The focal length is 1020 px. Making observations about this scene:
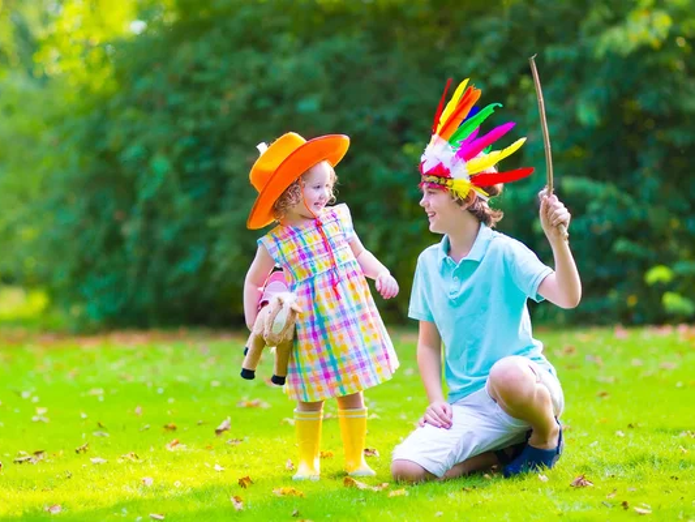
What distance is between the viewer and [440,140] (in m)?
4.66

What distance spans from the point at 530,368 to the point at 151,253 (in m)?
11.1

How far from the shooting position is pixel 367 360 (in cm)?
473

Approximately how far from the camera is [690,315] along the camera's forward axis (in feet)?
41.8

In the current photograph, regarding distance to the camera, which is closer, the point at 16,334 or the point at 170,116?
the point at 170,116

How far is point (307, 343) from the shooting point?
4718 mm

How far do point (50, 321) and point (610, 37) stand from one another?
42.3ft

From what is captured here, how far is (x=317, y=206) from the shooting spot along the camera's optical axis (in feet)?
15.9

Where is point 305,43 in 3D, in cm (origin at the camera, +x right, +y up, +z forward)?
(-59, 309, 1455)

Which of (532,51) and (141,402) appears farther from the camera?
(532,51)

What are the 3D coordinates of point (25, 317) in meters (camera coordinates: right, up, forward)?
(-6.97, -1.23, 22.06)

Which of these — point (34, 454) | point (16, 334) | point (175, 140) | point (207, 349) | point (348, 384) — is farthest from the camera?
point (16, 334)

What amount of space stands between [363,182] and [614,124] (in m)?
3.37

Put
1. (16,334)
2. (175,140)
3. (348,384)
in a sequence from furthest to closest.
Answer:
1. (16,334)
2. (175,140)
3. (348,384)

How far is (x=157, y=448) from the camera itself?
576 cm

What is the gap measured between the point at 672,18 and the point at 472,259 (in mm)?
8864

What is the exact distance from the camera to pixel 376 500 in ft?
13.9

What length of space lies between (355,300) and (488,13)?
9830mm

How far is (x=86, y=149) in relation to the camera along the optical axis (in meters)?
15.3

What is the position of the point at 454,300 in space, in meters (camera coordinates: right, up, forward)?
(0.49, -0.18, 4.70)

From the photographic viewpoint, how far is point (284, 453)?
5517mm

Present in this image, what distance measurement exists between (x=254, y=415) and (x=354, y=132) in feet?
24.1

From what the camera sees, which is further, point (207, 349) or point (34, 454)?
point (207, 349)
